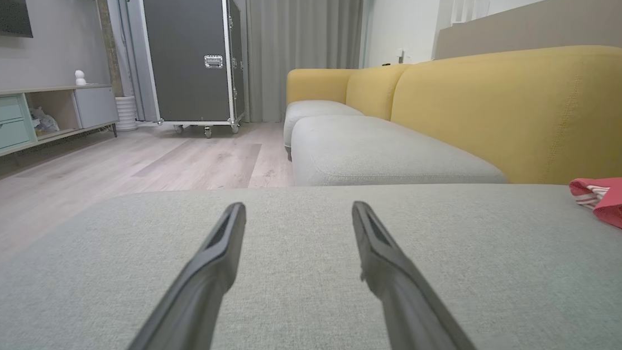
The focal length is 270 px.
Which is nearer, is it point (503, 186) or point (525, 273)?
point (525, 273)

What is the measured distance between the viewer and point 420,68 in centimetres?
146.4

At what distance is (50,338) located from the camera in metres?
0.187

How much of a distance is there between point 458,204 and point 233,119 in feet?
8.084

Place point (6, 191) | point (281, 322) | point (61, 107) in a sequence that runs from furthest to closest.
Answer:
point (61, 107)
point (6, 191)
point (281, 322)

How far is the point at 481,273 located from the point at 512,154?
2.279 ft

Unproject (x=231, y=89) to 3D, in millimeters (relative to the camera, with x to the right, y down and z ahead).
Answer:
(-743, -808, 2563)

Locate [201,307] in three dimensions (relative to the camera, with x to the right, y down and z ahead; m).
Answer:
(-0.026, 0.032, 0.063)

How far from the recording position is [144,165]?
70.48 inches

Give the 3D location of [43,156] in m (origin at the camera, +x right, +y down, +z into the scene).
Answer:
(-2.061, -0.152, 1.939)

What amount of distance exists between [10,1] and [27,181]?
4.488ft

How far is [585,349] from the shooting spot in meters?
0.202

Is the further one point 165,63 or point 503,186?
point 165,63

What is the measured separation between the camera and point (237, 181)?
155.7 centimetres

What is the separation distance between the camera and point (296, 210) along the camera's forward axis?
0.395 m

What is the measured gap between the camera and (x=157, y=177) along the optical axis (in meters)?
1.572

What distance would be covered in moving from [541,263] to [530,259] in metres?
0.010

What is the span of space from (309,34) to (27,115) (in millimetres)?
2935

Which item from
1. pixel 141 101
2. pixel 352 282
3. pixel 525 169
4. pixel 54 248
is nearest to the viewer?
pixel 352 282

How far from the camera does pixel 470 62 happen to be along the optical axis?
42.10 inches

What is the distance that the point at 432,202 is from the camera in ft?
1.418

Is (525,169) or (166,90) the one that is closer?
(525,169)

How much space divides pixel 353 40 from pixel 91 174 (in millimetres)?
3222
